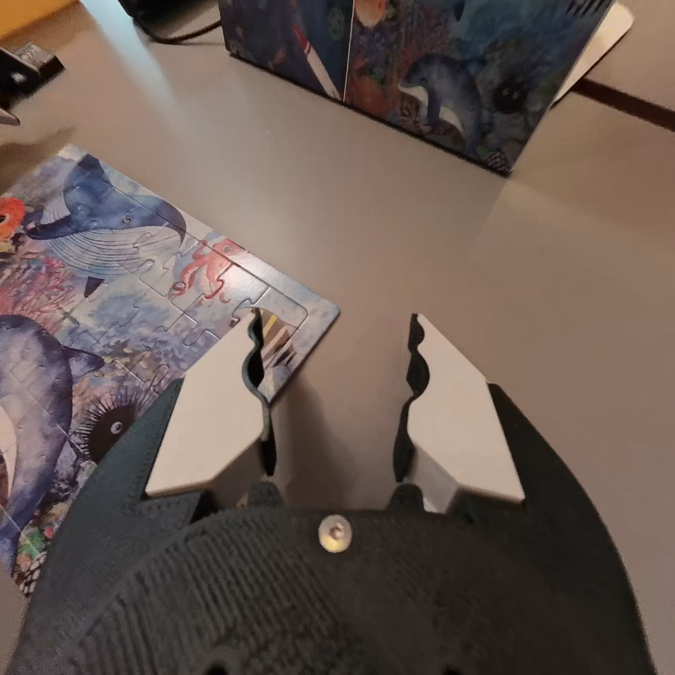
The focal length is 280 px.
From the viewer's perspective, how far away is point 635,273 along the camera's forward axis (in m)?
0.173

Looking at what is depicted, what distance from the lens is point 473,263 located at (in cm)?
18.5

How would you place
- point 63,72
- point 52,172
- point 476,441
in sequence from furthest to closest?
point 63,72 > point 52,172 > point 476,441

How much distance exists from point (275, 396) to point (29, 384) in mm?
160

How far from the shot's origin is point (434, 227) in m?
0.197

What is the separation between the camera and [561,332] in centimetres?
16.5

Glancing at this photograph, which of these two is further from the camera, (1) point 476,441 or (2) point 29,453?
(2) point 29,453

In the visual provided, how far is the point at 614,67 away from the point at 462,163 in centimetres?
16.6

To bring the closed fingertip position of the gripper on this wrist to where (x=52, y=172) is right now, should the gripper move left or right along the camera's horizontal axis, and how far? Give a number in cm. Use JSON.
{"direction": "left", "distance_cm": 24.9}

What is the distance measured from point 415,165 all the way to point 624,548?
0.255 meters

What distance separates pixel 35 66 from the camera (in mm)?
287

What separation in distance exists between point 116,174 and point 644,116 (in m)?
0.422

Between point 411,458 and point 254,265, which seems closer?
point 411,458

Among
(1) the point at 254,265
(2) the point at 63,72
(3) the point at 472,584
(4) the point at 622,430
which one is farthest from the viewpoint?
(2) the point at 63,72

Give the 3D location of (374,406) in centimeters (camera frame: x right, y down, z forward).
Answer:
(2.1, 3.9, 15.9)

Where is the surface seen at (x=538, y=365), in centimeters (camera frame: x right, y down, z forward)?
(11.3, 1.6, 16.0)

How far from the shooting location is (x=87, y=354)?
18.4 cm

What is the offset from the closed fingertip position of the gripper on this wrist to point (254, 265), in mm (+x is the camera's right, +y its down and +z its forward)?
(-58, -35, 45)

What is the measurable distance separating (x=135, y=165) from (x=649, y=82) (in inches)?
16.76

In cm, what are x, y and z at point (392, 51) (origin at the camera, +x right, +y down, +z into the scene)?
(3.9, -20.3, 20.1)

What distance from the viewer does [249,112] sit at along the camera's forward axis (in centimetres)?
25.3

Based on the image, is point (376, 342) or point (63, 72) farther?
point (63, 72)

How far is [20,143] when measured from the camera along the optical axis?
264 millimetres

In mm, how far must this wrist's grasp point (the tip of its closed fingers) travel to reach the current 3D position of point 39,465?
192

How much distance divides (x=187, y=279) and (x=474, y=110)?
0.228 m

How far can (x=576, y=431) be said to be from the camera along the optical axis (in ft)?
0.481

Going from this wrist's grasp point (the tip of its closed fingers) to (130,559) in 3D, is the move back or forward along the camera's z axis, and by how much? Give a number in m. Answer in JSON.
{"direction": "back", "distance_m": 0.103}
